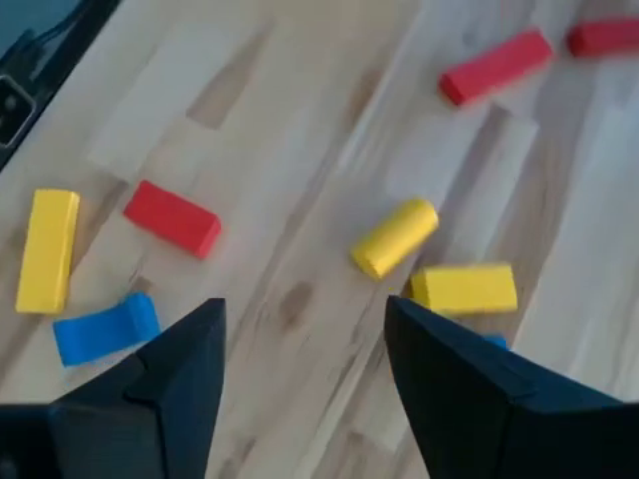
whats the distance to the yellow cylinder from the gripper fingers
I need it in centimeters. Roughly is fine. Just the number. 21
